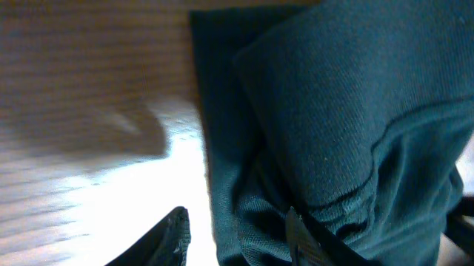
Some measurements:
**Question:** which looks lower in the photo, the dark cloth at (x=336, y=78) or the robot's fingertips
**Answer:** the robot's fingertips

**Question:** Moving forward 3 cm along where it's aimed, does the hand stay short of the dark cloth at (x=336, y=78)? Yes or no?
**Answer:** yes

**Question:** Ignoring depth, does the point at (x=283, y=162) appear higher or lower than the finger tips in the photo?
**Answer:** higher

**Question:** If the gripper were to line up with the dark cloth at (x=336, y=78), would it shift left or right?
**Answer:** right

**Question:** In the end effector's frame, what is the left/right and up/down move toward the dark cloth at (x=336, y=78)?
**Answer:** 4.6 cm to the right, 4.6 cm up

